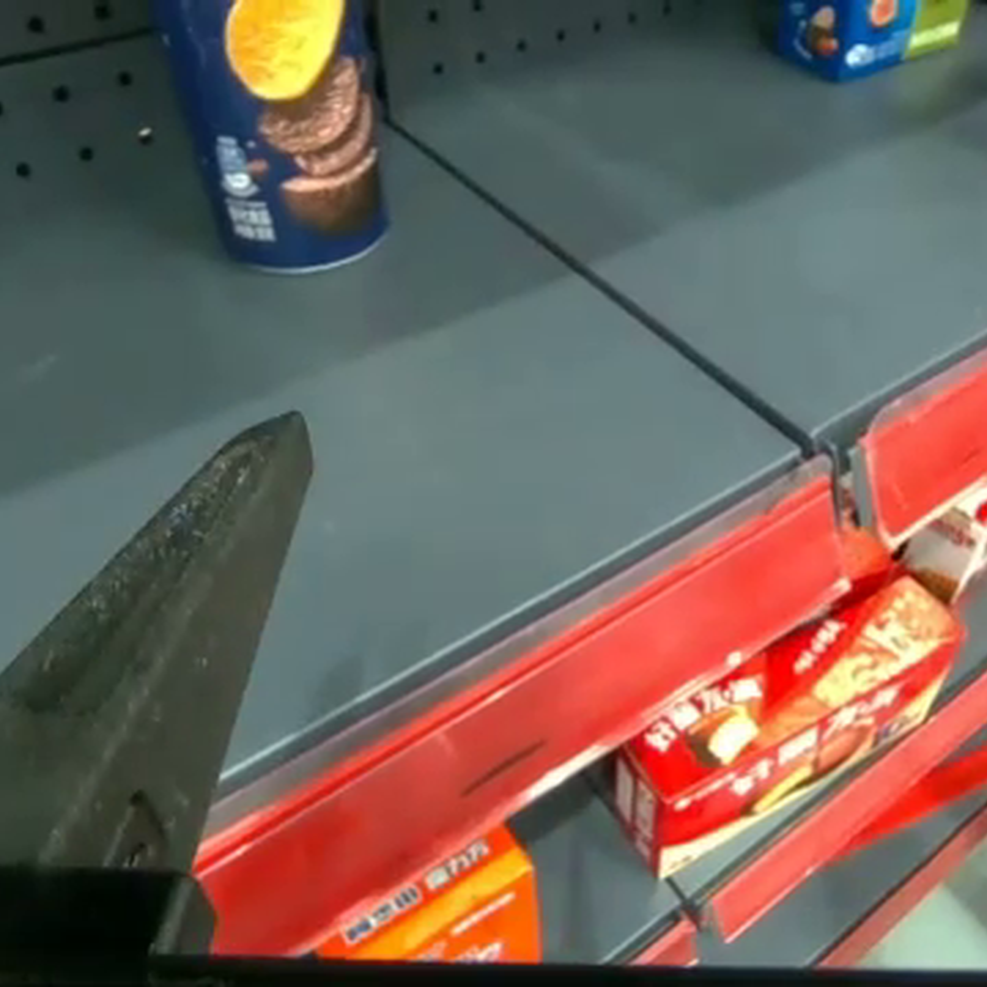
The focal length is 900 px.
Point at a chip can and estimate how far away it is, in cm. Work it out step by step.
Location: (283, 124)
Endpoints: (193, 139), (376, 122)
Span in the image = sqrt((376 - 193)**2 + (139 - 122)**2) = 184 px
Physical span ~ 5.8 cm
Distance from the camera = focal length * physical span / span in the image = 900 * 5.8 / 184 = 28.4 cm
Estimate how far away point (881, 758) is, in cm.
67.2
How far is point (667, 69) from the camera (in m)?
0.42
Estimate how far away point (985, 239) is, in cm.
33.8
